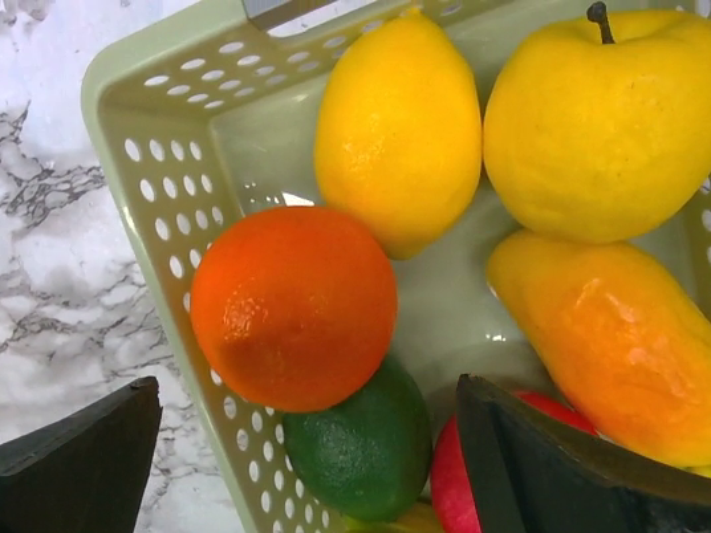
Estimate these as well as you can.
Question: Pushing a blind up over this picture from the bottom, which disappears first: the orange toy fruit at (295, 288) or the lemon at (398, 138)?
Answer: the orange toy fruit

Question: As a diptych made by cutting this image in two, which panel omits the part of the pale green basket at (200, 102), left or right?
Answer: right

